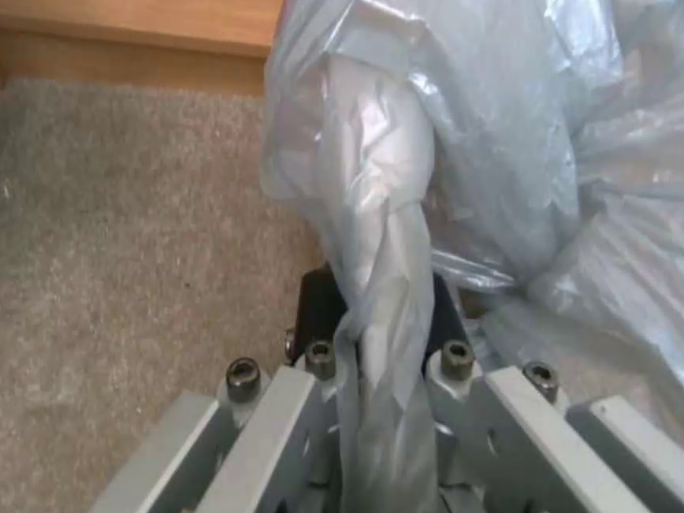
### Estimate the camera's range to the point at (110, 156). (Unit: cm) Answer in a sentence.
From the viewpoint of this photo, the point at (110, 156) is 37.3 cm away.

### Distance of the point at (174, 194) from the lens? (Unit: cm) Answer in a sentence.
From the look of it, the point at (174, 194) is 37.7 cm from the camera.

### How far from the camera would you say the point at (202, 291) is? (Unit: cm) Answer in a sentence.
The z-distance from the camera to the point at (202, 291) is 35.8 cm.

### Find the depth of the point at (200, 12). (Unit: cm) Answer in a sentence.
The image puts the point at (200, 12) at a depth of 37.1 cm.

